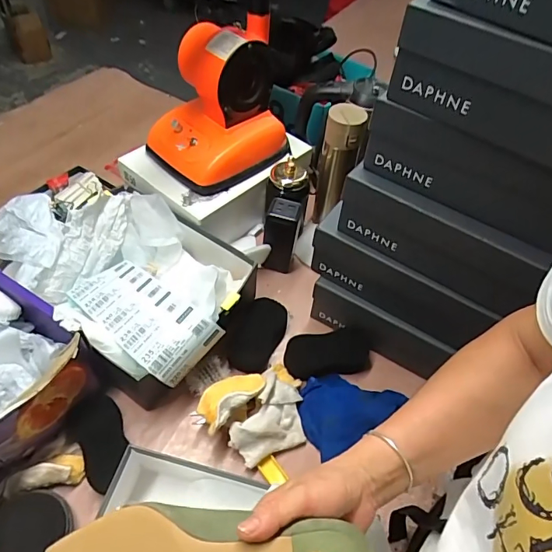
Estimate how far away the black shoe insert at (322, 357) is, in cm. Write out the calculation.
Edges: (283, 359), (369, 348)
True span ≈ 13.8 cm
Span in pixels = √((369 - 283)² + (359 - 348)²) = 87 px
Focal length ≈ 450 px
Distance from the camera = focal length × true span / span in pixels = 450 × 13.8 / 87 = 71.4 cm
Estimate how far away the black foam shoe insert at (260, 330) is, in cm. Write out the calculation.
Edges: (273, 299), (235, 369)
True span ≈ 12.8 cm
Span in pixels = √((273 - 235)² + (369 - 299)²) = 80 px
Distance from the camera = focal length × true span / span in pixels = 450 × 12.8 / 80 = 72.0 cm
